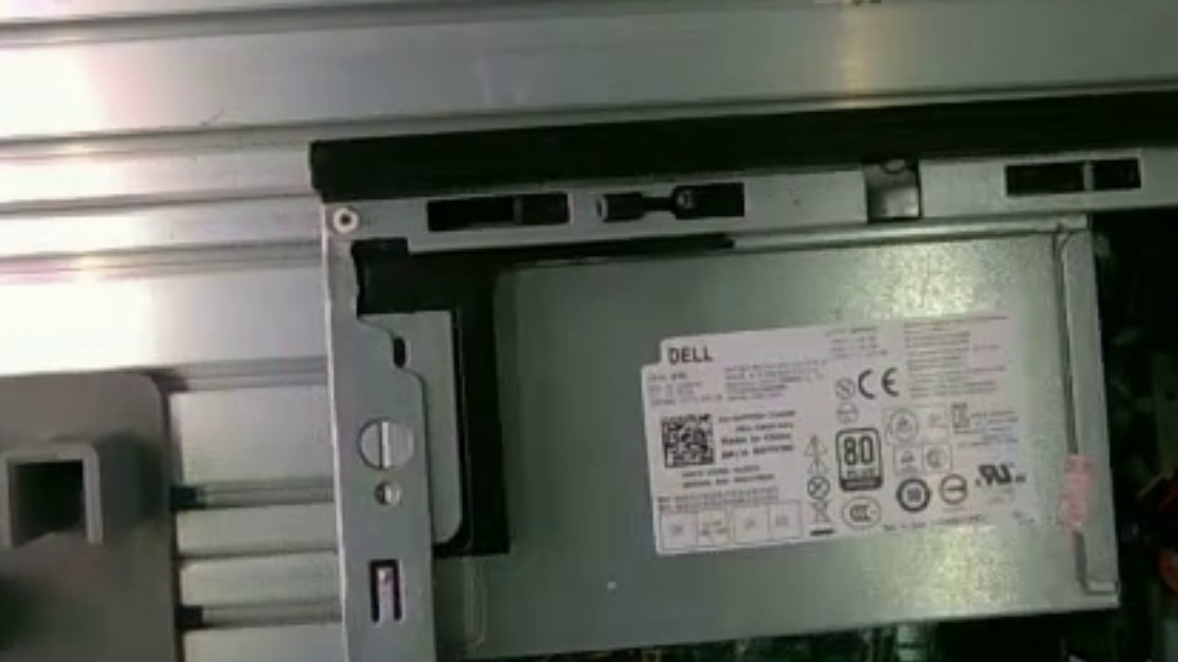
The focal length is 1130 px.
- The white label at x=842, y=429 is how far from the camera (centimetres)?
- About 22.4 centimetres.
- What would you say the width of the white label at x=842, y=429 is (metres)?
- About 0.041 metres.
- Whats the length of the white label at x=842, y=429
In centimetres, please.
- About 7.6 centimetres.
